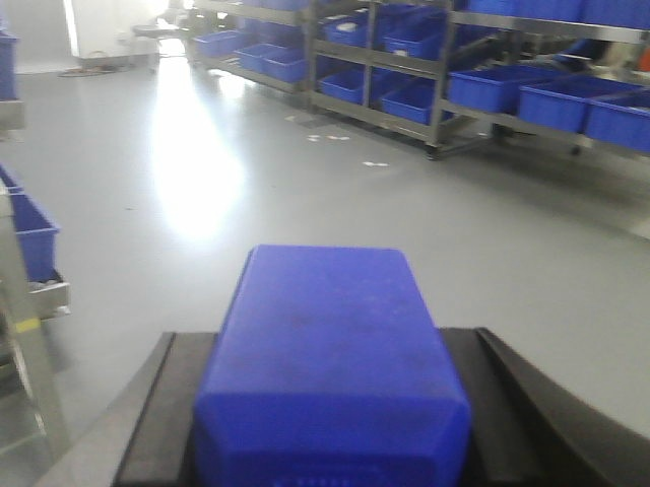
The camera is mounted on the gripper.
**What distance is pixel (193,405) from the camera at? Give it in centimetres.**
Approx. 8.2cm

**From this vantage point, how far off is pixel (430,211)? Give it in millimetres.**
Approx. 2462mm

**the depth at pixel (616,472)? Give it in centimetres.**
Approx. 6.4cm

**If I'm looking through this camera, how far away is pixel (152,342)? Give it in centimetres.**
Approx. 162.0cm

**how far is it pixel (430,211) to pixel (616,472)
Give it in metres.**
Approx. 2.449m

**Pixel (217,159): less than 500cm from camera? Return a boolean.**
True

